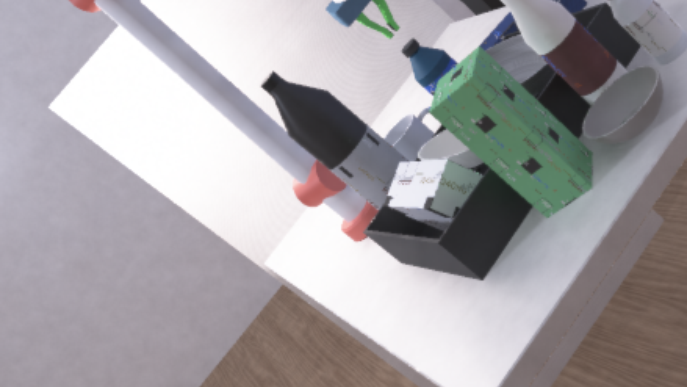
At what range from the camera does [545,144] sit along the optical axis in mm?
958

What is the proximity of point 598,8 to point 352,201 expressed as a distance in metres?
0.546

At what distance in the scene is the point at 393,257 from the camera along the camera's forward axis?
4.372ft

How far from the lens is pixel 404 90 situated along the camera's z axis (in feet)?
6.375

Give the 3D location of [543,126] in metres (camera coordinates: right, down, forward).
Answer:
(0.225, -0.076, 0.980)

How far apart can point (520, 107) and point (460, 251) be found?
0.614ft

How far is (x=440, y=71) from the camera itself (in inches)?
55.50

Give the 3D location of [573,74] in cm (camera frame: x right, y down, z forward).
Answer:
(27.3, -14.2, 103.4)

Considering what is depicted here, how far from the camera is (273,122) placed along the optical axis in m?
1.452

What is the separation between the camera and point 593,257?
0.893 meters

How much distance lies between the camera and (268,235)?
6.310 ft

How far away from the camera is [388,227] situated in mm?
1282

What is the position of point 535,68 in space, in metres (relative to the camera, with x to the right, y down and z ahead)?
(0.273, -0.178, 1.238)

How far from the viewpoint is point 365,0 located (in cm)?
168.1
